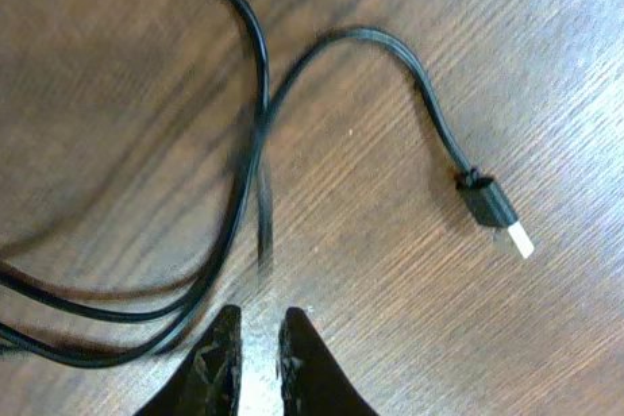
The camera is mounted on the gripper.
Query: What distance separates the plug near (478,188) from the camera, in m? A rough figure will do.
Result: 0.14 m
